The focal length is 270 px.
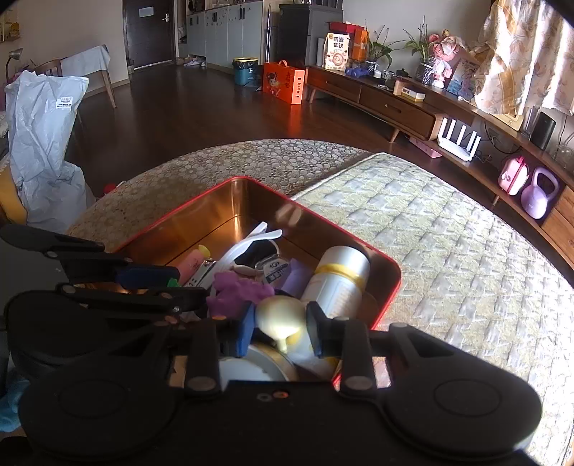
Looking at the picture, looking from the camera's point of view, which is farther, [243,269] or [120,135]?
[120,135]

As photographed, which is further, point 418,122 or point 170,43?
point 170,43

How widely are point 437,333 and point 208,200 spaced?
25.7cm

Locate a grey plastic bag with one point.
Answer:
(42, 143)

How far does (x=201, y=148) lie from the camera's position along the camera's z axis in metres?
1.45

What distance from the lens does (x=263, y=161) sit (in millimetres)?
412

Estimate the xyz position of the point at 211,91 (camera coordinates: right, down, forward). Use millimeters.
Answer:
(-696, -1520, 2278)

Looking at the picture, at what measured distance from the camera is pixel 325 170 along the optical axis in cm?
40.2

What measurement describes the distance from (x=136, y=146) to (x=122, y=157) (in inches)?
5.57

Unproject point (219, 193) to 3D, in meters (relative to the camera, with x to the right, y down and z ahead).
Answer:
(-0.060, -0.049, 0.252)

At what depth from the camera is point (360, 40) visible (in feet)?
5.13

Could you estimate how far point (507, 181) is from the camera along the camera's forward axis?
3.312ft

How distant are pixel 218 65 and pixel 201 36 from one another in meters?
0.81

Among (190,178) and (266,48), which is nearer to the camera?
(190,178)

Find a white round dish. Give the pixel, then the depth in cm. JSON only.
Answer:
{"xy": [250, 365], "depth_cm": 14.2}

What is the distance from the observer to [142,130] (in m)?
1.67

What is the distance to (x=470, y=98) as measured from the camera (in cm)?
113.7

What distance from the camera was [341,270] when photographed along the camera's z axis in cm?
19.9

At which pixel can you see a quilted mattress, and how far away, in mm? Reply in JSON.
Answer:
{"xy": [448, 251], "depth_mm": 292}

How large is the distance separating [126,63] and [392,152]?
383.1cm
